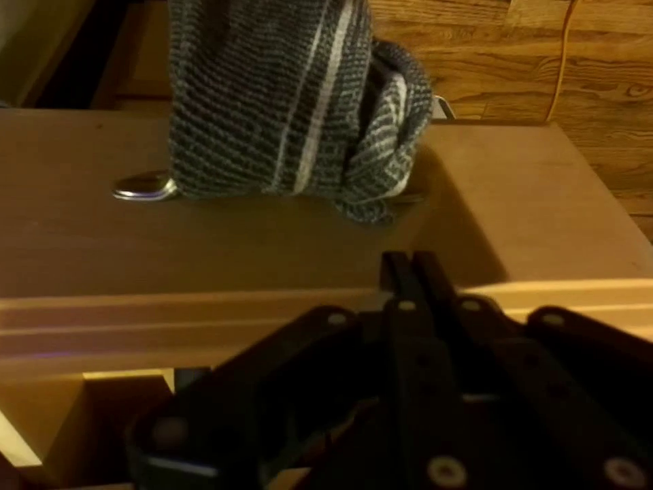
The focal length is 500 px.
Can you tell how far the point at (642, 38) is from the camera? 43.9 inches.
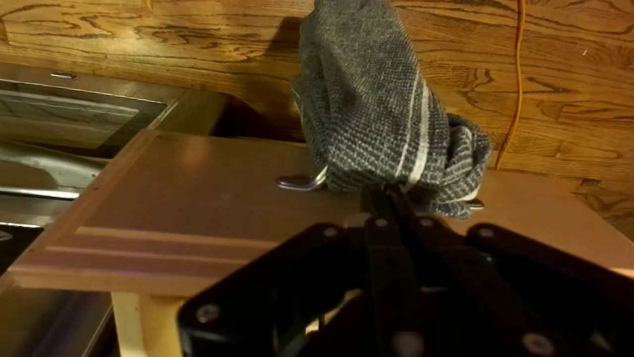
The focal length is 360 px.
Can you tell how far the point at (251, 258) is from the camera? 6.2 inches.
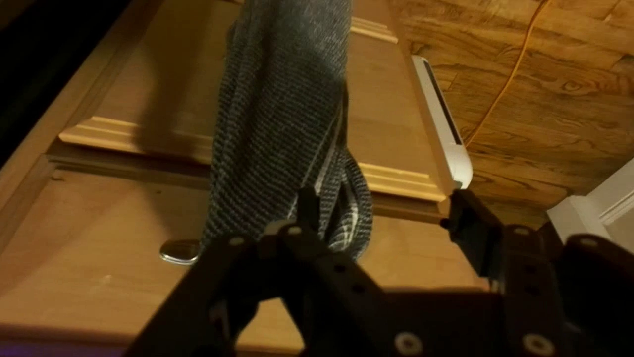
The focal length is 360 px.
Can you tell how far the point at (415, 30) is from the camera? 40.7 inches.
